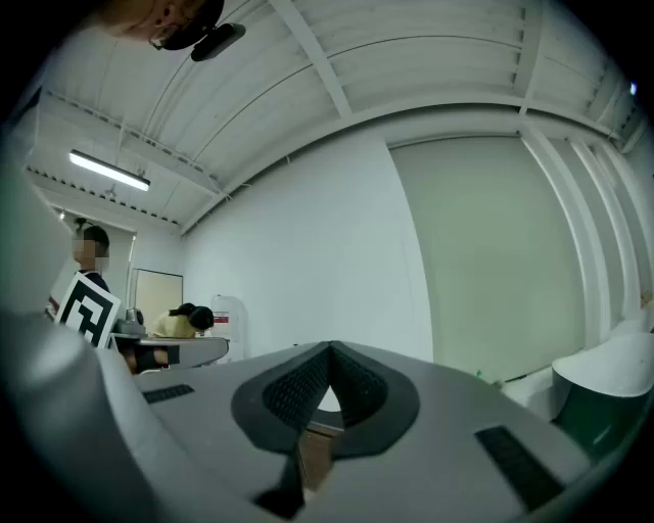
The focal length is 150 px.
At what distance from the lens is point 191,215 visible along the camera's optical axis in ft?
8.367

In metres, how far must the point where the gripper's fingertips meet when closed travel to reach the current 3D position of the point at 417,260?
0.865

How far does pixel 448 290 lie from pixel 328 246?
838mm

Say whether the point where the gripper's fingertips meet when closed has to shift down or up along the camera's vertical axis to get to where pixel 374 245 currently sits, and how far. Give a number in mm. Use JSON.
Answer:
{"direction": "up", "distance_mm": 150}

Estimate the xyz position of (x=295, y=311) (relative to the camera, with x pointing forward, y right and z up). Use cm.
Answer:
(110.9, -24.7, -37.4)

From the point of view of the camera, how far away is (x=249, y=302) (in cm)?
137.2

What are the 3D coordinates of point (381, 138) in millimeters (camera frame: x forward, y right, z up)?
(1073, 451, 1051)

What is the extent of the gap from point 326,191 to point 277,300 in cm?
98.9

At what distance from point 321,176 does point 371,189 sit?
511mm

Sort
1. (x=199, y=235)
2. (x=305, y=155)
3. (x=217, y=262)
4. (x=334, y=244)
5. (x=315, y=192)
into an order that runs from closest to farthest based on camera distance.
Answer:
(x=334, y=244)
(x=315, y=192)
(x=305, y=155)
(x=217, y=262)
(x=199, y=235)

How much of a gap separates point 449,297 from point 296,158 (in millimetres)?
1885

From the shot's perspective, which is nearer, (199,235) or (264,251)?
(264,251)

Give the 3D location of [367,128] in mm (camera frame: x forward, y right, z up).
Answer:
(1163, 363, 1257)

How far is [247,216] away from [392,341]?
190.8 centimetres

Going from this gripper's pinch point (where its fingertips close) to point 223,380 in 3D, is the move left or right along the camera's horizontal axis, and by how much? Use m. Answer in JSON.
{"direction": "left", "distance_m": 0.039}

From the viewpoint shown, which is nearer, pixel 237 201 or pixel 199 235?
pixel 237 201

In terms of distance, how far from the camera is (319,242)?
3.712 ft

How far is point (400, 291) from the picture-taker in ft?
2.680

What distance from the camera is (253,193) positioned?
175.2 cm

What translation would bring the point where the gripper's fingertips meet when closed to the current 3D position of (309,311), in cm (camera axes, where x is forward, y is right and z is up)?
(95.3, -13.3, -30.2)

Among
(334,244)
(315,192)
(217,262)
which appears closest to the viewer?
(334,244)

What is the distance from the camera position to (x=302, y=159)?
4.761ft

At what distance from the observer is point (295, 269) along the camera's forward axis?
1185mm

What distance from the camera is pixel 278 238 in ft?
4.419

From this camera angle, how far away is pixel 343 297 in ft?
3.155

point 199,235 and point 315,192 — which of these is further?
point 199,235

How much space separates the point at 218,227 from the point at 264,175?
1.124m
